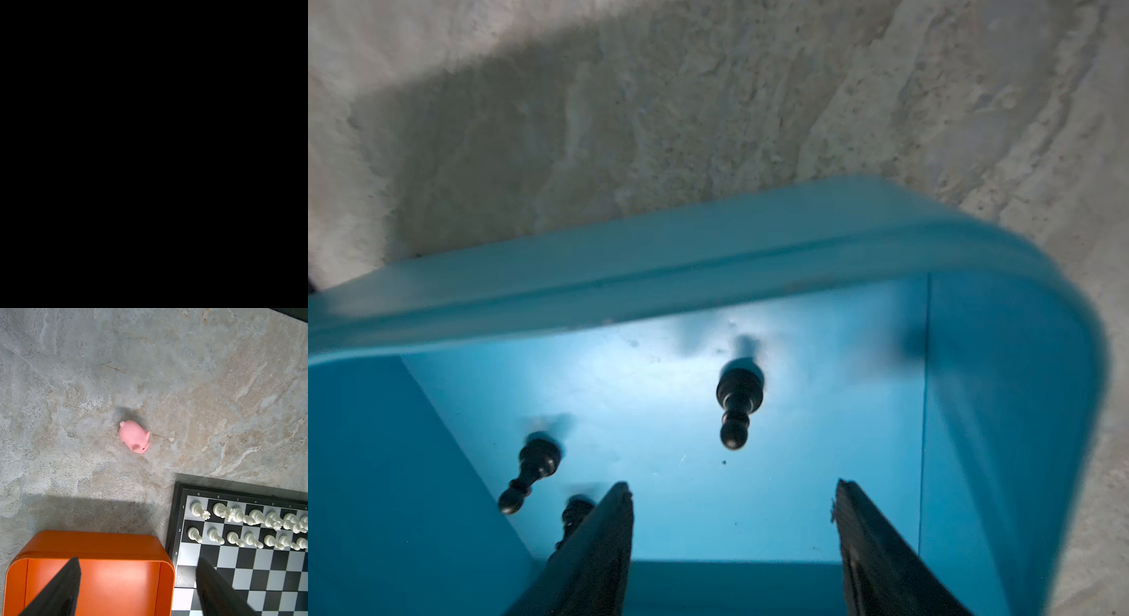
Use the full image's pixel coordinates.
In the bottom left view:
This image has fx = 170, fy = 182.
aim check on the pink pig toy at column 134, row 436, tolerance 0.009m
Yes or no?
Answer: No.
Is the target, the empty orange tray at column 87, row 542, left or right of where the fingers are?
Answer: Left, I think.
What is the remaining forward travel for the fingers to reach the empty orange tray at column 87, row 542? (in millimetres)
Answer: Approximately 93mm.
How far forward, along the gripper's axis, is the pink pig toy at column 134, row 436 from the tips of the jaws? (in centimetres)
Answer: 15.2cm in the pointing direction.
